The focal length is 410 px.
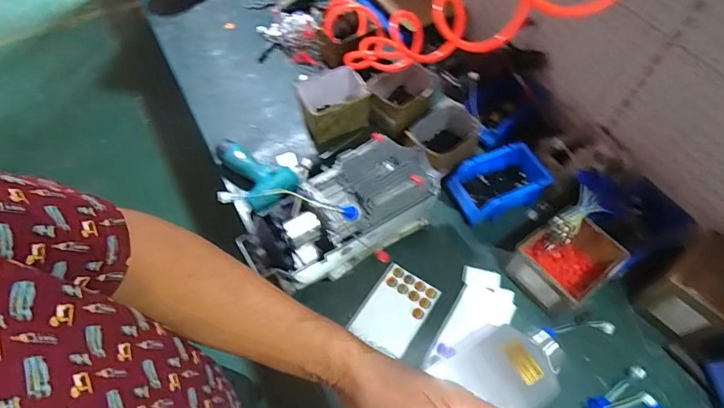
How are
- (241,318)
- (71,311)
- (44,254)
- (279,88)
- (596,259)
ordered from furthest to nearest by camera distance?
(279,88)
(596,259)
(241,318)
(44,254)
(71,311)

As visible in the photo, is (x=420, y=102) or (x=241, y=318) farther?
(x=420, y=102)

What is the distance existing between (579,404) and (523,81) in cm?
70.6

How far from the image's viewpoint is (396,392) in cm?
30.3

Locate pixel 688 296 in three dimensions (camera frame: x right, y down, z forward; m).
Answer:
(0.530, 0.150, 0.651)

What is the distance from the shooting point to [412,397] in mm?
300

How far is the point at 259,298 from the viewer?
347mm

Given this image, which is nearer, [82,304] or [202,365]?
[82,304]

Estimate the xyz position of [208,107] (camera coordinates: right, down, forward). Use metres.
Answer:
(-0.380, -0.236, 1.052)

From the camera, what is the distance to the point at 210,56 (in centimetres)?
116.2

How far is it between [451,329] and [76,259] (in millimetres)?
623

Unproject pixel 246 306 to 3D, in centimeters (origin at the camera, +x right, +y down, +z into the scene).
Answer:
(-9.4, 8.5, 33.9)

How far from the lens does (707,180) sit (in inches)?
29.12

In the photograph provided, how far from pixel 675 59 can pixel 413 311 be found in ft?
2.066

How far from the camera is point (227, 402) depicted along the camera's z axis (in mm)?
378

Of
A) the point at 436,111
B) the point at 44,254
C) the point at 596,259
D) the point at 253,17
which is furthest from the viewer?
the point at 253,17

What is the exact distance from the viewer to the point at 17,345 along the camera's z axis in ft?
0.665

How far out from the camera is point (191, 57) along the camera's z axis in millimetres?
1153

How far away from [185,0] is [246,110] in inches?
19.12

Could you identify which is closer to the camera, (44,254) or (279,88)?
(44,254)

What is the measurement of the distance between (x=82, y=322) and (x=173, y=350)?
0.085 metres

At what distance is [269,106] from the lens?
1.068m

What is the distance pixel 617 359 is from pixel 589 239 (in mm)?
214
